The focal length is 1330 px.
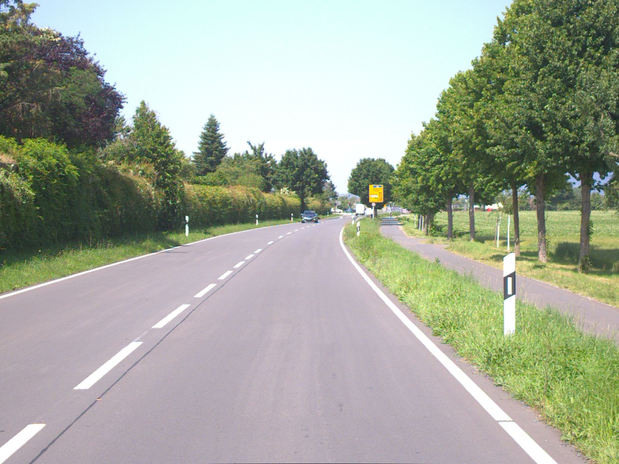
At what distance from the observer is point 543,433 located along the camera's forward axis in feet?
29.7

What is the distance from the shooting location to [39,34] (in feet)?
145

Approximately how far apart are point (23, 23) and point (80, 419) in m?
32.5

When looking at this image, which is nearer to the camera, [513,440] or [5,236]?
[513,440]

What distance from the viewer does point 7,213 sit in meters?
30.8

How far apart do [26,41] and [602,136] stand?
17515 millimetres

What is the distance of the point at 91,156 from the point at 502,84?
18.4 m

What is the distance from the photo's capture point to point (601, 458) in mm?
8068

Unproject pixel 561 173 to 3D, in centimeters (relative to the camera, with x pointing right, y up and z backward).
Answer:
(1061, 246, -5573)

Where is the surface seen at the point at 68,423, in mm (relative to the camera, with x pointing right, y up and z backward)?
(-1728, -1361, -9500)

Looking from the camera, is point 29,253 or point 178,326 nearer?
point 178,326

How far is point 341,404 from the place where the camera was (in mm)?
10446

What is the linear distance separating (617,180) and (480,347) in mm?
34540

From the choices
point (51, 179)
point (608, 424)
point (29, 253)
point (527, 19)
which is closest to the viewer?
point (608, 424)

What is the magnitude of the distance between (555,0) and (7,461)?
41175 millimetres

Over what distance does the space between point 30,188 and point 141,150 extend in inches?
1353

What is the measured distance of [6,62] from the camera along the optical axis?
40280 millimetres

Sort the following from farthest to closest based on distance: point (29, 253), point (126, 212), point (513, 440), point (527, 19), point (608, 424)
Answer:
point (527, 19), point (126, 212), point (29, 253), point (513, 440), point (608, 424)

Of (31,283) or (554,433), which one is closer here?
(554,433)

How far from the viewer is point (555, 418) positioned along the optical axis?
955 centimetres

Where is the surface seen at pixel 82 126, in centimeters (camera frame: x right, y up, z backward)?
(-836, 387, -4888)

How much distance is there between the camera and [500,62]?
5475 cm

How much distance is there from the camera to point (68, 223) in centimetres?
3996
